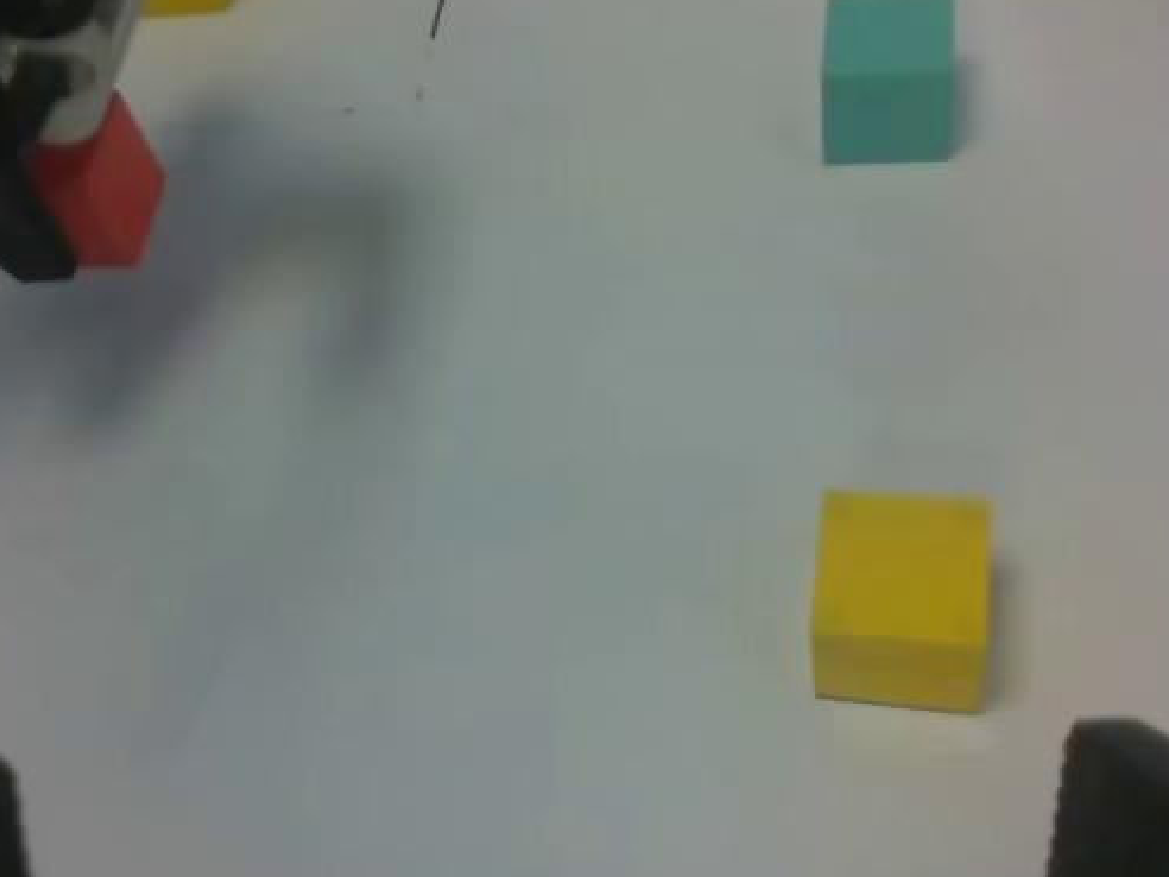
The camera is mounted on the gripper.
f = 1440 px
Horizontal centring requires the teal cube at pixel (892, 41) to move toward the left.
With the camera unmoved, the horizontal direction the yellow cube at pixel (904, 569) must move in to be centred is left.
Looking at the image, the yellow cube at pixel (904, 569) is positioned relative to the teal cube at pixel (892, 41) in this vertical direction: down.
